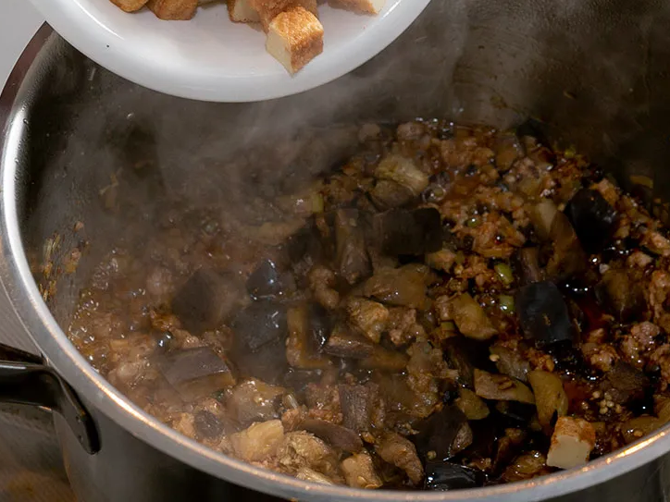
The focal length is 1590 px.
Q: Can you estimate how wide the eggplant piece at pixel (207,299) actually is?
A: Around 2.0 centimetres.
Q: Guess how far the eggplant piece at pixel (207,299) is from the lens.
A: Around 52.4 centimetres.
